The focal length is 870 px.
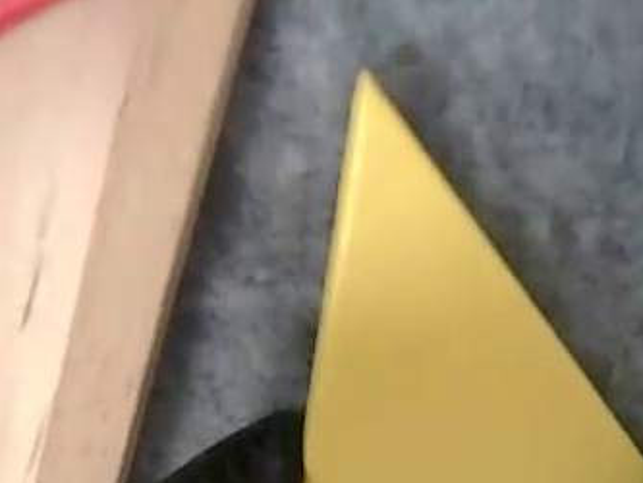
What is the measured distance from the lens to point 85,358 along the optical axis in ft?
0.341

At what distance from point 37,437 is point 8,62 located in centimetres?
4.8

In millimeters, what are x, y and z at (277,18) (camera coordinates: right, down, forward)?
(-5, -25, 99)

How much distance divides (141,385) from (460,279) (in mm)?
40

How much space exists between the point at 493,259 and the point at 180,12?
0.043 meters

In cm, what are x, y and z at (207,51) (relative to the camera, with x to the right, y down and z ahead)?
(-1.2, -1.9, 9.2)

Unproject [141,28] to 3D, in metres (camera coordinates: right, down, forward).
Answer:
(-0.018, -0.021, 0.091)

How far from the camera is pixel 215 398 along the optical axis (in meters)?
0.116

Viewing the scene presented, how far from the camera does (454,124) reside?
4.01 inches

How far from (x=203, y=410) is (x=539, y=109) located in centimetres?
5.8

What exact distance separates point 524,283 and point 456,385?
0.016 m

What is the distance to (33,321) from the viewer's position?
11.1 cm

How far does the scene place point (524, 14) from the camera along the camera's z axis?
98mm

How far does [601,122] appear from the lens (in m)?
0.101

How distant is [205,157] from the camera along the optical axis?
98mm

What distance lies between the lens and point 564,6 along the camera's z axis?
0.318ft

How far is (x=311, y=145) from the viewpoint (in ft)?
0.340

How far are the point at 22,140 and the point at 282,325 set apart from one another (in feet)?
0.124
